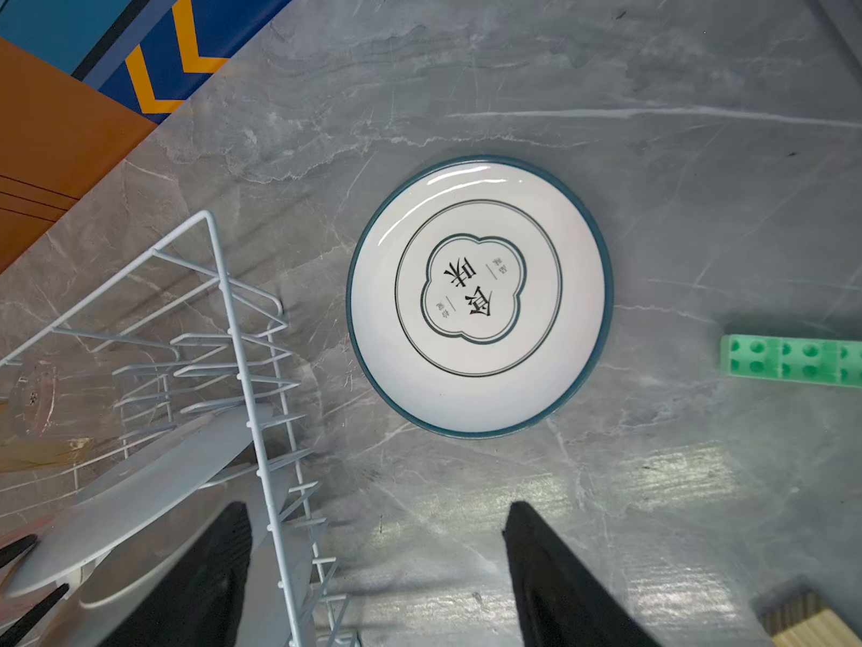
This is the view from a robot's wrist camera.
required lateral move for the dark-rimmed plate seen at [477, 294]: right
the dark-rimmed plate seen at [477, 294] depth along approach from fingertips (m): 0.17
